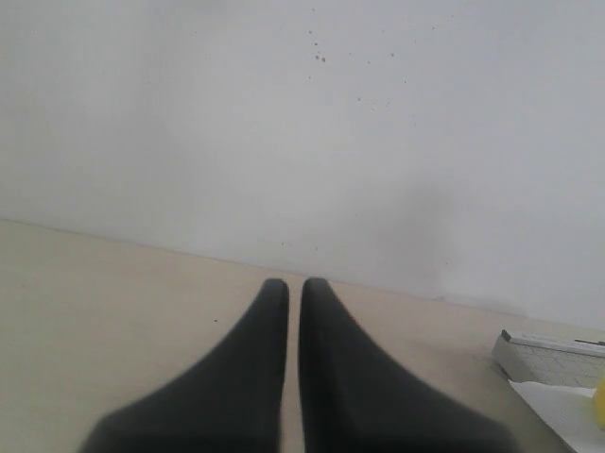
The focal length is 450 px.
Question: Which is closest to the camera between the paper near (562,411) and the surface at (360,391)?
Answer: The surface at (360,391).

Question: Find the distance between the board near (553,357) and the camera.
Answer: Roughly 585 millimetres.

Question: How far into the scene is the cube near (600,401), counting from the camera?
Answer: Roughly 487 millimetres.

Question: What's the z-distance of the surface at (410,351) from the camera?
Answer: Roughly 588 millimetres.

Question: Is the surface at (232,394) at less than 100 millimetres from the camera? Yes or no?
Answer: Yes.

Question: please estimate depth for the surface at (359,330)
Answer: Roughly 88 millimetres.

